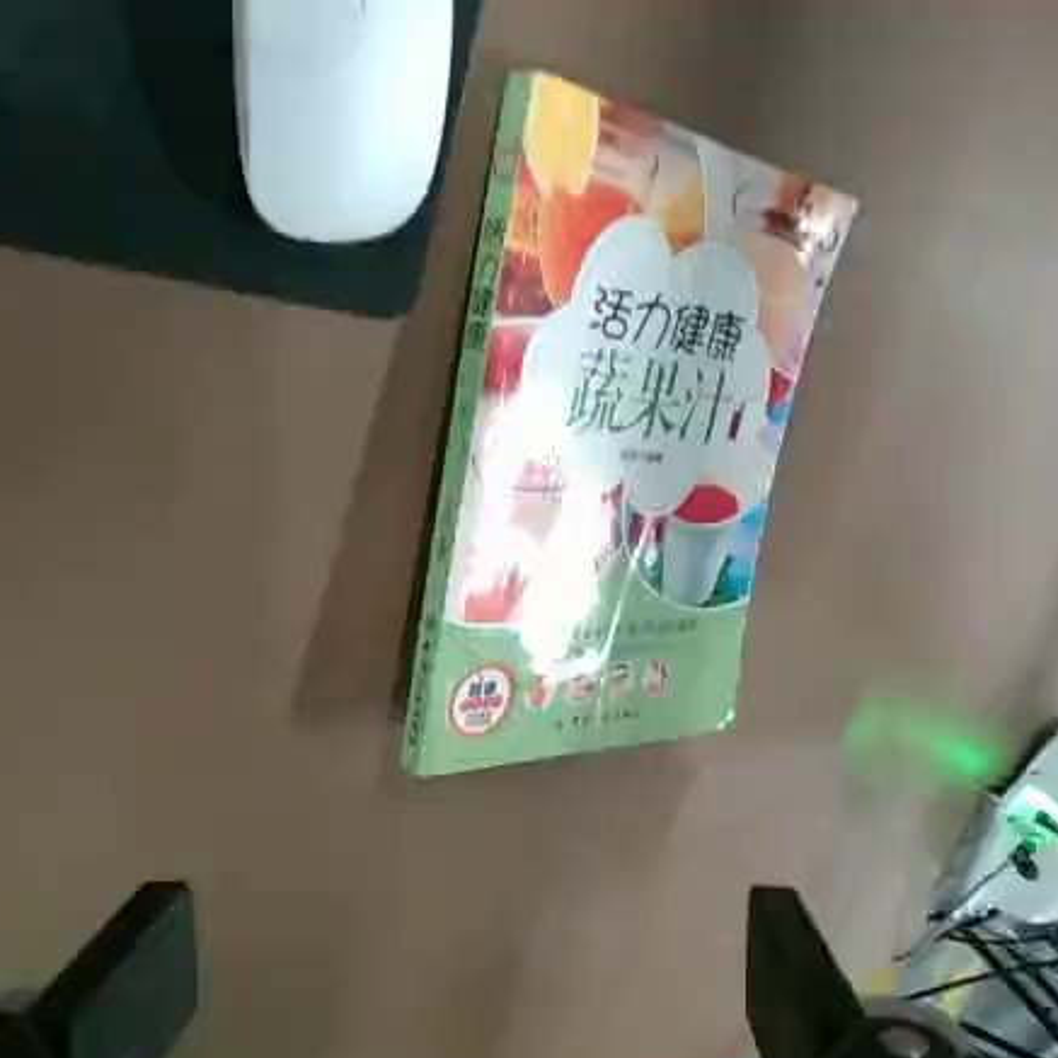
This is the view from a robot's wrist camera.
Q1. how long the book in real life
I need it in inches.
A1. 9.4

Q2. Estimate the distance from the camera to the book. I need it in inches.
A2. 13.5

